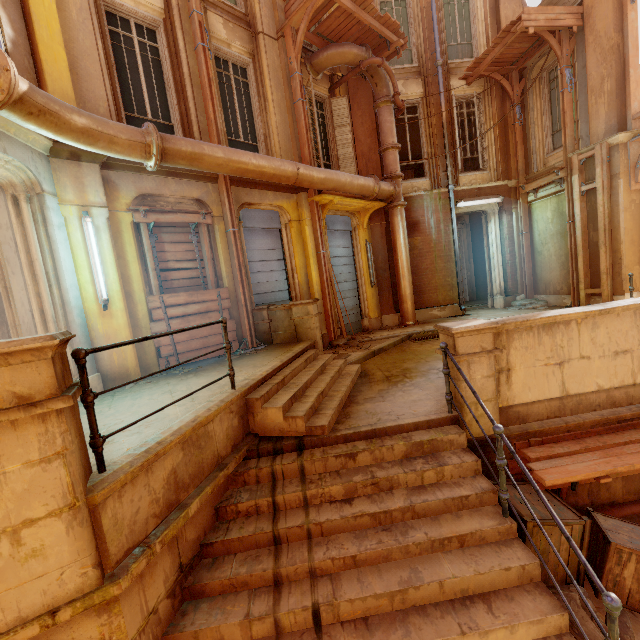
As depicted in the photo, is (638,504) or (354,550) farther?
(638,504)

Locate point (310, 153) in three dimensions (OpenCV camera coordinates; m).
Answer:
(-0.26, -4.54, 8.72)

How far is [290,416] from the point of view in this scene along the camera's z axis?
14.1 feet

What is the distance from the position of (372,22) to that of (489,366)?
9.84 metres

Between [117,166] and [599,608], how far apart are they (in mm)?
9125

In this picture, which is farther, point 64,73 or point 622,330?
point 64,73

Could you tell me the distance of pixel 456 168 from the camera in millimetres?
11484

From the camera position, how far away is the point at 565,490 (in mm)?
4383

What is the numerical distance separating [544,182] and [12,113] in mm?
12651

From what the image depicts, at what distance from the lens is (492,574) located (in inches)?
116

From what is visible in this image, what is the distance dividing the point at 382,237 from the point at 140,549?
1051cm

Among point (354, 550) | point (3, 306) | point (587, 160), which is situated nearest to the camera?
point (354, 550)

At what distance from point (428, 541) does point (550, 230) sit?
11.2 m

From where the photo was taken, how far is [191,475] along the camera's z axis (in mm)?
3318

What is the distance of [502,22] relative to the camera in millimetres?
10781

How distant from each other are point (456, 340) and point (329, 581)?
2.97 m

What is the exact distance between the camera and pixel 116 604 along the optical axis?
244 centimetres

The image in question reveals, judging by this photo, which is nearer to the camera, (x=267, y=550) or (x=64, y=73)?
(x=267, y=550)

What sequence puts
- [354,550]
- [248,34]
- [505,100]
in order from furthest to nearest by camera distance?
[505,100] > [248,34] > [354,550]

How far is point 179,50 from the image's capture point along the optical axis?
690 centimetres

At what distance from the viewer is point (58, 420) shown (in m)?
2.17

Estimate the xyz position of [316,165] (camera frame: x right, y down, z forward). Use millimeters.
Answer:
(-107, -4745, 9828)

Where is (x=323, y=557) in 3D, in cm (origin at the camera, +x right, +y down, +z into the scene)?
(3, 234, 316)
